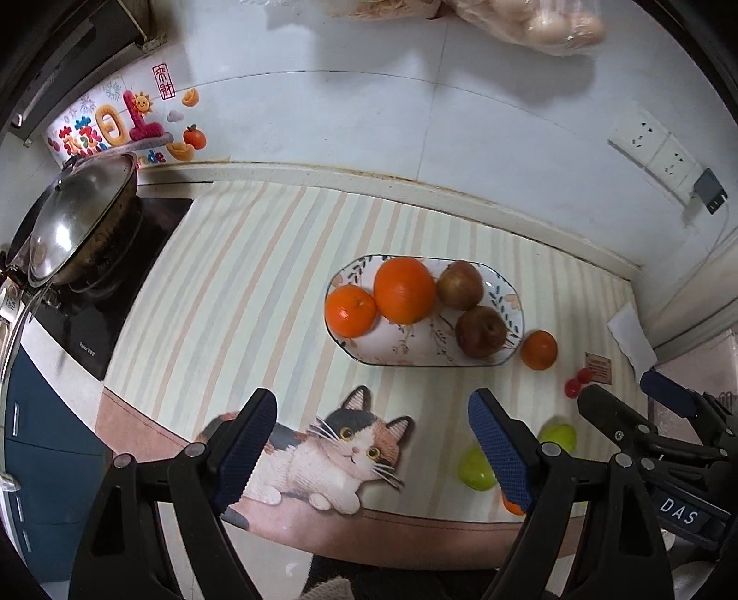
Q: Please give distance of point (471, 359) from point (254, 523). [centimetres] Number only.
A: 34.9
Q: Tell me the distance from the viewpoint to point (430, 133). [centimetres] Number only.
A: 35.0
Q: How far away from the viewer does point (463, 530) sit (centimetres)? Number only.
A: 26.5
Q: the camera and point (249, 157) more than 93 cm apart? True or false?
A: false
